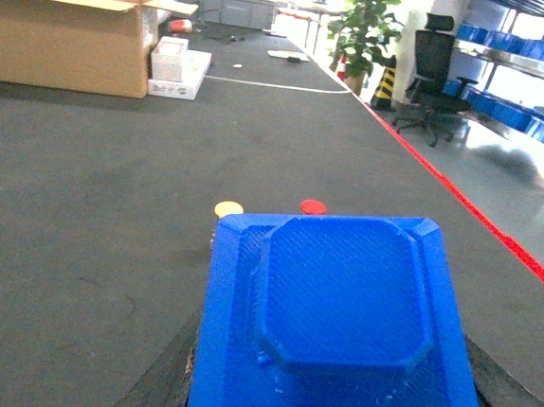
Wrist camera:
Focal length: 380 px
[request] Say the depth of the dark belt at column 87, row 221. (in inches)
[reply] roughly 24 in
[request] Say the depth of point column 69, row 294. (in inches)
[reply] roughly 18 in
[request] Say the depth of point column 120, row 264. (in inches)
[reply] roughly 21 in
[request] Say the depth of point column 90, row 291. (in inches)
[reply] roughly 19 in
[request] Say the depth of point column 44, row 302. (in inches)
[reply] roughly 18 in
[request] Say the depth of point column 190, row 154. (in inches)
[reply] roughly 35 in
